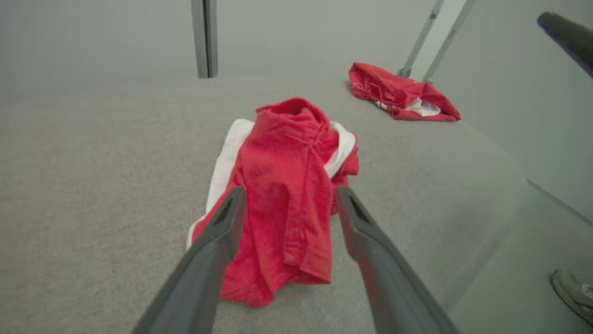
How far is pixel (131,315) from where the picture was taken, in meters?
0.153 m
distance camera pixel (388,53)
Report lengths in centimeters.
104.2 cm
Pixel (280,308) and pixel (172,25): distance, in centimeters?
68.1 cm
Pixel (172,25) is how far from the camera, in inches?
21.9 in
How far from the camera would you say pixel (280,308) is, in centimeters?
17.8 cm
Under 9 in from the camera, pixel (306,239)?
yes
